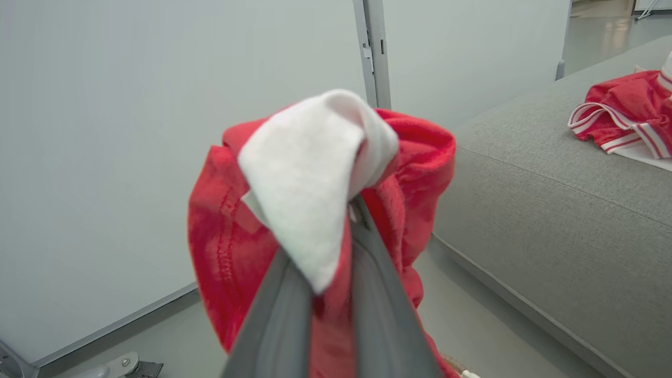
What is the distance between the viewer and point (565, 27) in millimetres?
1112

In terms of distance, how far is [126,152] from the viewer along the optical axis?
1.712 feet

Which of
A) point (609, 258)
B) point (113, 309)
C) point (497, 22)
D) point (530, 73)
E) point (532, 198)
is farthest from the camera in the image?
point (530, 73)

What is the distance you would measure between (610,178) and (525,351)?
1.115 ft

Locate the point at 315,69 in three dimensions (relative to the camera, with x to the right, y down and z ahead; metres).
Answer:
(-0.047, -0.276, 0.659)

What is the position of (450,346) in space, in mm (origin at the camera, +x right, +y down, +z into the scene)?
(212, 293, 563)

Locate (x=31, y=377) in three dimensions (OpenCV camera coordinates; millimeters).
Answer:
(-630, 395, 556)

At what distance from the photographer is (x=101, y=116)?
1.574 feet

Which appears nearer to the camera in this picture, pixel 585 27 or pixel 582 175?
pixel 582 175

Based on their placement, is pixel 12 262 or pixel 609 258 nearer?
pixel 609 258

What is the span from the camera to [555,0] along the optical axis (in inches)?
40.25

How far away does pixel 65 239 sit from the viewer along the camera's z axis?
52.0 cm

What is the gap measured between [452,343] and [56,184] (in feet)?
2.543

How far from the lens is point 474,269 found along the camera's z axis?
0.581 m

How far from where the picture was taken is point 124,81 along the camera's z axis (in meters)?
0.479

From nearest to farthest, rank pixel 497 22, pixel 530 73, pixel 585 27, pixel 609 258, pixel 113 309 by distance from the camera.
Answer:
pixel 609 258
pixel 113 309
pixel 497 22
pixel 530 73
pixel 585 27

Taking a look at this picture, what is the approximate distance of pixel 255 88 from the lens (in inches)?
23.78

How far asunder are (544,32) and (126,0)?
130.4cm

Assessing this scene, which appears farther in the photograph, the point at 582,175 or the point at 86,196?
the point at 86,196

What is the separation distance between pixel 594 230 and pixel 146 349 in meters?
0.863

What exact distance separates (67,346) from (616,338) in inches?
38.22

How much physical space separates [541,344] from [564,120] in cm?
39.2

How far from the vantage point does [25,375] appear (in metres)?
0.545
